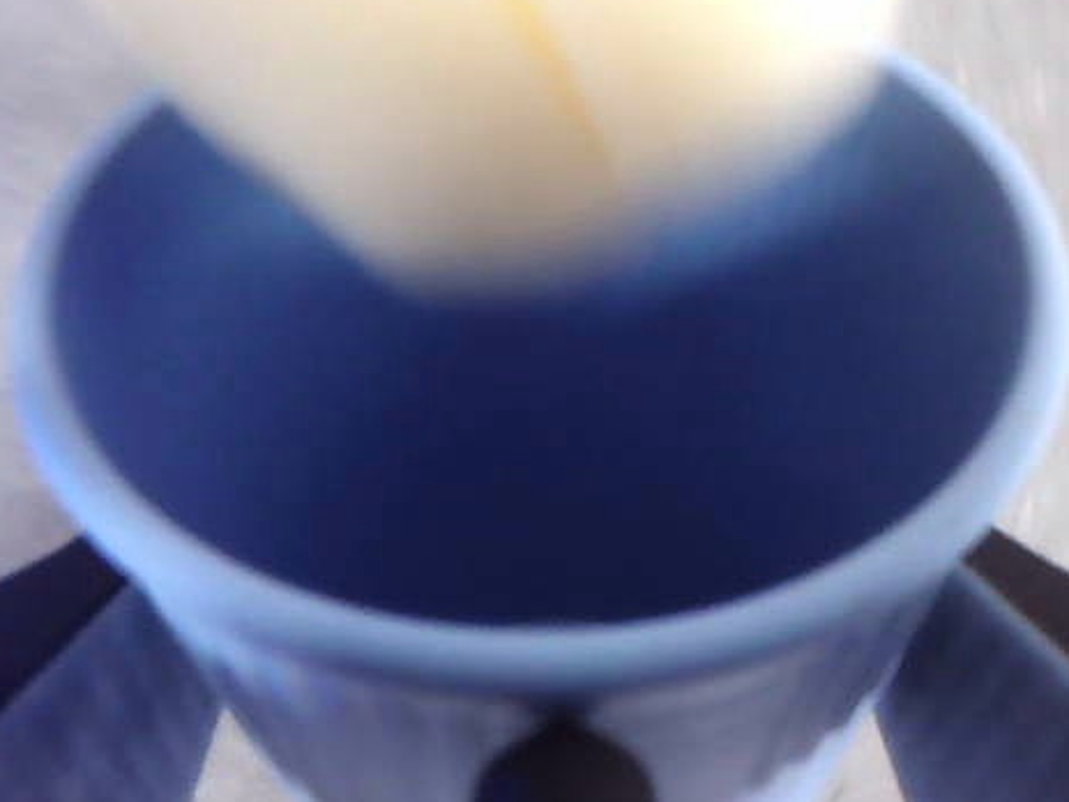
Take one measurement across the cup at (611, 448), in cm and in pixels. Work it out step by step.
Physical size ≈ 6.2 cm
Endpoints: (49, 480), (1050, 424)
Size in pixels = √((1050 - 49)² + (480 - 424)²) = 1003 px
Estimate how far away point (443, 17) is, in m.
0.11
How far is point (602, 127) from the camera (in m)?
0.12
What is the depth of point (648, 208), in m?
0.12
